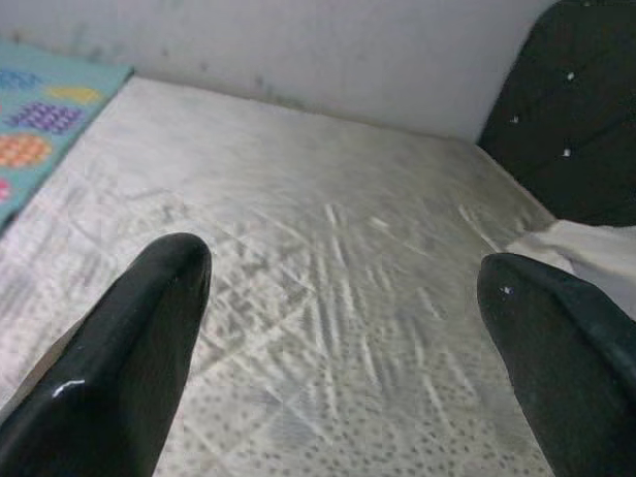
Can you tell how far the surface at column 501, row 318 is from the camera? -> 9.2 centimetres
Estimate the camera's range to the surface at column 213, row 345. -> 55.0 centimetres
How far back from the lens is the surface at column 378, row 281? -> 74.6 centimetres
